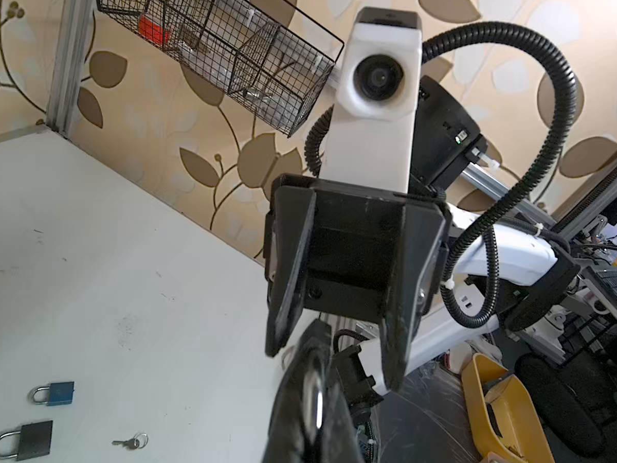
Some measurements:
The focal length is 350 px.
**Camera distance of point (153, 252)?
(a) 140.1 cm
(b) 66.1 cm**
(b) 66.1 cm

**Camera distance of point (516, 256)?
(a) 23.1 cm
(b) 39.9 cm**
(b) 39.9 cm

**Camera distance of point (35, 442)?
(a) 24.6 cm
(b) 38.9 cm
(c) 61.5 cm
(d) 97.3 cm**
(b) 38.9 cm

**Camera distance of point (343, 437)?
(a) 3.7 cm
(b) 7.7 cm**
(b) 7.7 cm

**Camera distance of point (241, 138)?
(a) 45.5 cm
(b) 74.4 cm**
(b) 74.4 cm

